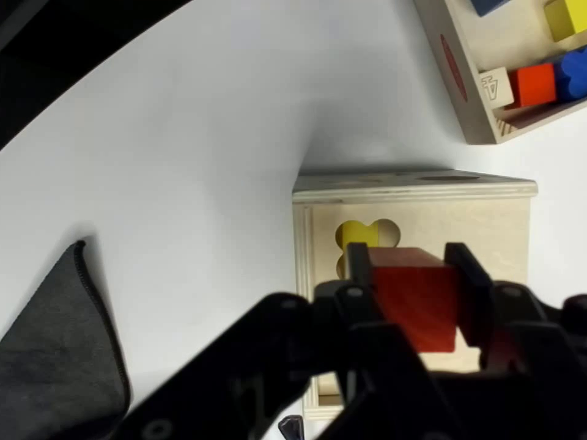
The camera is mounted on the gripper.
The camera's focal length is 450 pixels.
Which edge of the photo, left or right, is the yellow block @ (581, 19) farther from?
left
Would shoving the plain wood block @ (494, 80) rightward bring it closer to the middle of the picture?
no
